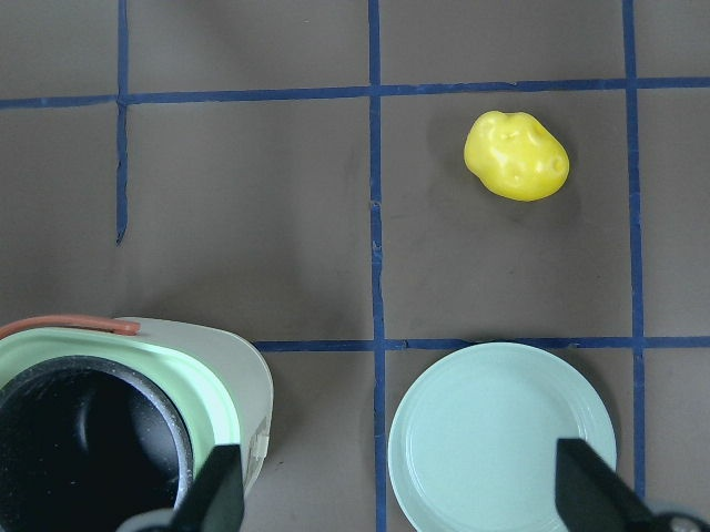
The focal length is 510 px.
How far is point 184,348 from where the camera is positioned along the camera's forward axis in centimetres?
34.3

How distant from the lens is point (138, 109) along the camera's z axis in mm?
499

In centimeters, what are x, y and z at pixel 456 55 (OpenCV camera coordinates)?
(9.0, -19.6, 48.6)

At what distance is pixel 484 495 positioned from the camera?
474 millimetres

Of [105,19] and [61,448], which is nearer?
[61,448]

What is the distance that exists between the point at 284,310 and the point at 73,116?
0.924 feet

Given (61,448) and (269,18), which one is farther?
(269,18)

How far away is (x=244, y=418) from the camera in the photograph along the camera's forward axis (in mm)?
346

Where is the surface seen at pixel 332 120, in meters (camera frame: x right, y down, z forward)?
(-0.028, -0.137, 0.491)

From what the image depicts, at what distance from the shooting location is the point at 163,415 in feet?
0.996

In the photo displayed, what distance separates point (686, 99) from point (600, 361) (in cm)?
25.9

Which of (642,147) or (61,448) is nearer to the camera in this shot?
(61,448)

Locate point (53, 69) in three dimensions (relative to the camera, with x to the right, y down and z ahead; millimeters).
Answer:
(-303, -191, 502)

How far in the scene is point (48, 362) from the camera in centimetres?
31.0

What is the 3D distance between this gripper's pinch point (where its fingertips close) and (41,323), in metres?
0.284

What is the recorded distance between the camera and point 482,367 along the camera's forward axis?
1.538 ft

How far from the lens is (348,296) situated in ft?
1.603

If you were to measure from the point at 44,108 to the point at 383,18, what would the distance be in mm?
343

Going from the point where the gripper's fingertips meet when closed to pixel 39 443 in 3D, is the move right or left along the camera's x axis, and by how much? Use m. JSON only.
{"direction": "left", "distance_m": 0.240}

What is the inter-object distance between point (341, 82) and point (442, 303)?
0.232 meters

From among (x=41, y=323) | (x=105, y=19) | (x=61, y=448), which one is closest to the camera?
(x=41, y=323)

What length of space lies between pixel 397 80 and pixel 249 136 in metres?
0.152

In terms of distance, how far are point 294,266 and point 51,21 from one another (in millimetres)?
343

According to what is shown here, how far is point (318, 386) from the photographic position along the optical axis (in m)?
0.488

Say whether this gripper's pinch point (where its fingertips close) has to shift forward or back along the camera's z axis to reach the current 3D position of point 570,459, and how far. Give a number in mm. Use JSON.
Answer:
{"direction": "back", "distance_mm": 22}

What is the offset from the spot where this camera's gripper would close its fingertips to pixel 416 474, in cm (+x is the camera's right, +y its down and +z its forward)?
(4.0, 13.5, 31.0)

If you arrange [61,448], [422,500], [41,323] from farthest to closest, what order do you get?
[422,500] > [61,448] > [41,323]
